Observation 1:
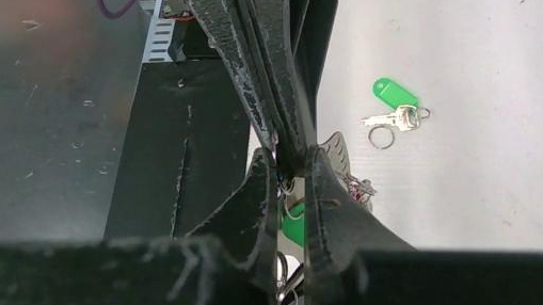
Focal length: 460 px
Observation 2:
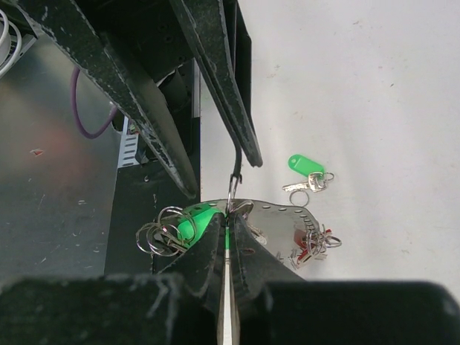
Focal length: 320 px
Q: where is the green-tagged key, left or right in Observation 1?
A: right
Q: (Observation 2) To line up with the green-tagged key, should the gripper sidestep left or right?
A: right
